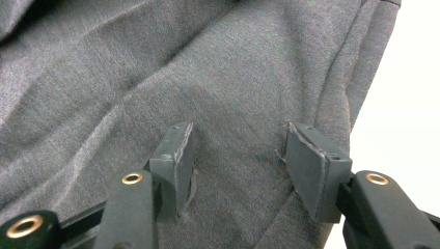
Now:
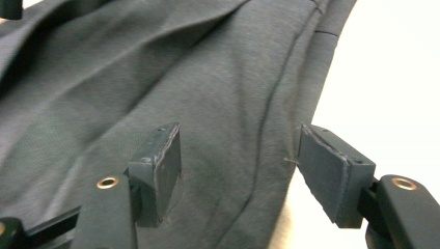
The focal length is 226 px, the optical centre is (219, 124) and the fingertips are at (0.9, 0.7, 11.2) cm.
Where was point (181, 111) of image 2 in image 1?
[225, 71]
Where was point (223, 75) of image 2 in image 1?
[273, 37]
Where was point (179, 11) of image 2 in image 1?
out of view
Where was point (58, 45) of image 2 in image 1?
out of view
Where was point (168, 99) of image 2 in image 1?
[211, 55]
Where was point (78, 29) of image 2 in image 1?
out of view
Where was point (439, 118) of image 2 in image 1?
out of view
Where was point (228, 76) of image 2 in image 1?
[279, 40]
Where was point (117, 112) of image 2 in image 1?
[155, 61]
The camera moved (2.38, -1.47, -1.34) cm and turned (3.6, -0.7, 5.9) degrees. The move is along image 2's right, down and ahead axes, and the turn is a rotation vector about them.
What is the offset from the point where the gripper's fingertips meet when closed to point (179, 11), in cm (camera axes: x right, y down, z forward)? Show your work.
Match in image 1: out of view, so can't triangulate
Depth by eye ~ 17.5 cm
Right of the camera = (x - centre x) * depth / focal length = (179 - 219) * 17.5 / 226 = -3.1 cm
Down from the camera = (y - centre y) * depth / focal length = (11 - 124) * 17.5 / 226 = -8.8 cm
Offset = (right, down, depth) - fingertips = (-3.1, -8.8, 17.5) - (0.9, 0.7, 11.2) = (-4.0, -9.5, 6.3) cm
Between the fingers? no
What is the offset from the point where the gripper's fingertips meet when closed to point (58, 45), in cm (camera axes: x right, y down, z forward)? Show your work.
Match in image 1: out of view, so can't triangulate
Depth by eye ~ 16.8 cm
Right of the camera = (x - centre x) * depth / focal length = (58 - 219) * 16.8 / 226 = -12.0 cm
Down from the camera = (y - centre y) * depth / focal length = (45 - 124) * 16.8 / 226 = -5.9 cm
Offset = (right, down, depth) - fingertips = (-12.0, -5.9, 16.8) - (0.9, 0.7, 11.2) = (-12.9, -6.6, 5.6) cm
Between the fingers? no
